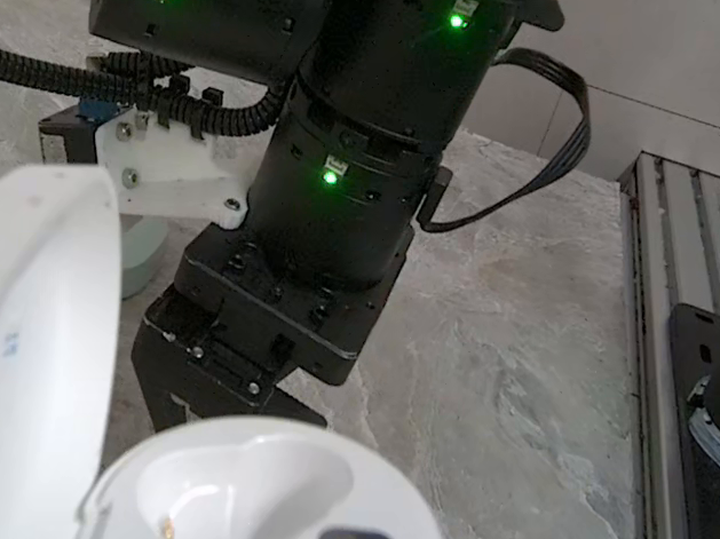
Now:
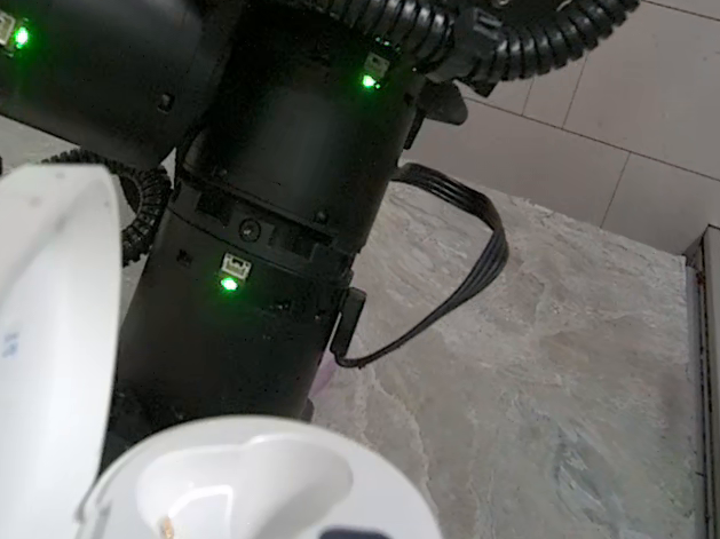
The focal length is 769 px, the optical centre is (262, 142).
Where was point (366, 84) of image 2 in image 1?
moved
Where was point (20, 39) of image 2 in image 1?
moved
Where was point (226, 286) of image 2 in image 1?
moved
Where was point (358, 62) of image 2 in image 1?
moved
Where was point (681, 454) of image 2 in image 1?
[618, 377]
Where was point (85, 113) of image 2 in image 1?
moved
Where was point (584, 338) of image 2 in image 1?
[522, 265]
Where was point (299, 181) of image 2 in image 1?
moved
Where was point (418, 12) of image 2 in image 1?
moved
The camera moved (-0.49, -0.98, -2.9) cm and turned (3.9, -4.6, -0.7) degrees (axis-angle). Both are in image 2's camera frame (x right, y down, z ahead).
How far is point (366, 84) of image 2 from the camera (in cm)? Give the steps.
Match in image 1: it moved, so can't triangulate
Estimated depth ≈ 17.8 cm
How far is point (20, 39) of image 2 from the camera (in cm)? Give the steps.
Match in image 1: it moved, so can't triangulate
Estimated depth ≈ 15.7 cm
